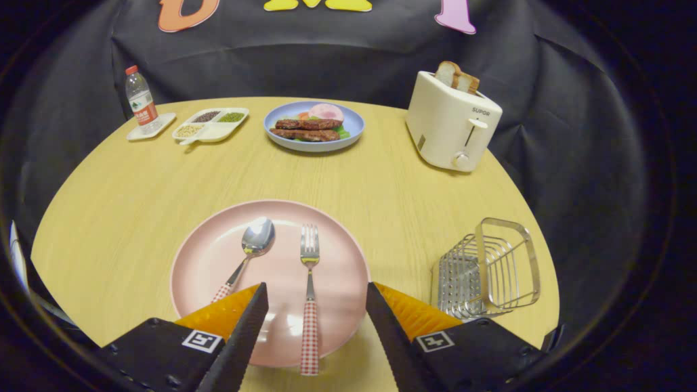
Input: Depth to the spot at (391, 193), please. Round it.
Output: About 33 cm from the camera.
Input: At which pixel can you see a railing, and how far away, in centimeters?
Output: I can't tell, because I don't see any railing.
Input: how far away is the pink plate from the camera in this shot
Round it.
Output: Estimated at 19 cm.
